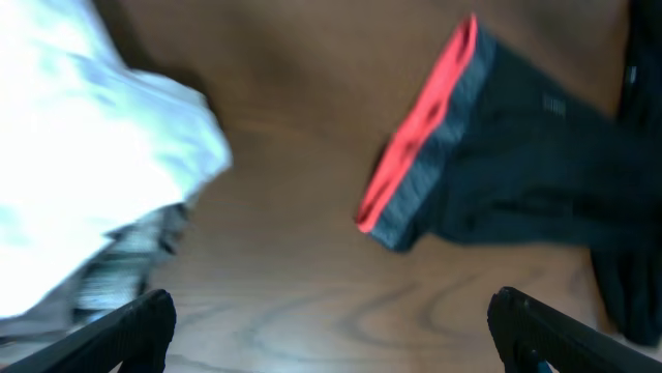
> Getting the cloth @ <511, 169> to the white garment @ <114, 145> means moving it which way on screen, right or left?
Left
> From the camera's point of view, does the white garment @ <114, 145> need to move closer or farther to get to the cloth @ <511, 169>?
Farther
